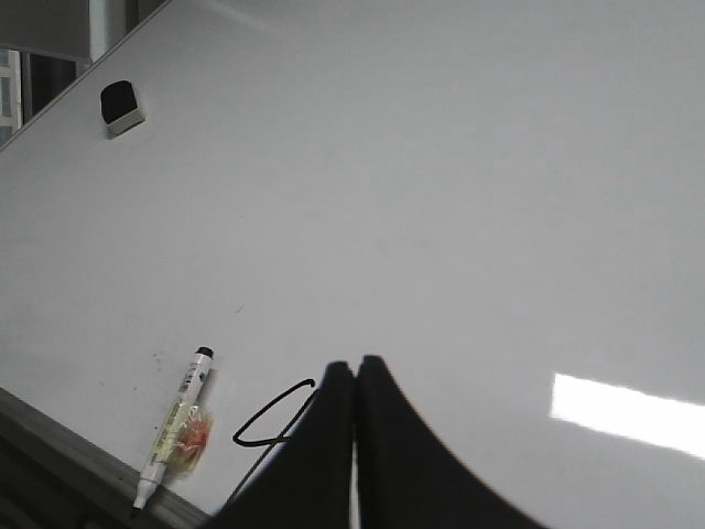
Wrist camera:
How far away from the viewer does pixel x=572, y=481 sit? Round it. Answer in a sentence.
Measured from the camera, pixel x=572, y=481 is 0.32 m away.
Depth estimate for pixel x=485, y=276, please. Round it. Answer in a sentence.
The camera depth at pixel x=485, y=276 is 0.43 m.
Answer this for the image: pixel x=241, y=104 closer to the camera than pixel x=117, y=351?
no
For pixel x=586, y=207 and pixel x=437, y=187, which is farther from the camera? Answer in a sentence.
Of pixel x=586, y=207 and pixel x=437, y=187, the more remote from the camera is pixel x=437, y=187.
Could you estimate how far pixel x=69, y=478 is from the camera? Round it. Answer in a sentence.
The camera sees pixel x=69, y=478 at a depth of 0.46 m.
